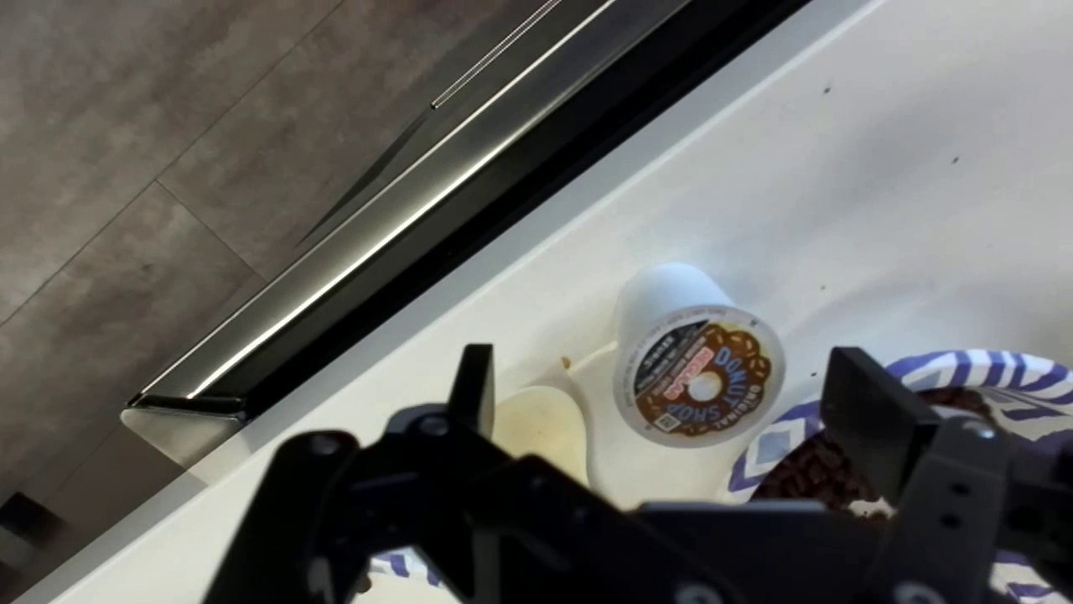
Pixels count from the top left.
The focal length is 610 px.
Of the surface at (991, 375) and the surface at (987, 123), the surface at (987, 123) is lower.
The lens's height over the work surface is 20 cm.
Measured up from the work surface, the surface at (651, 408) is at 5 cm.
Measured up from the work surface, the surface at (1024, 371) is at 4 cm.
